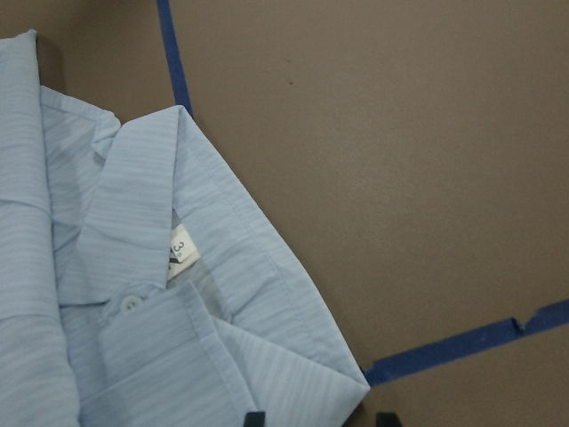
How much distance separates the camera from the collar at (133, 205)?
9.5 in
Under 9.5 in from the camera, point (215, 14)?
No
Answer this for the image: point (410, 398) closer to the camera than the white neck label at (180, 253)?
Yes
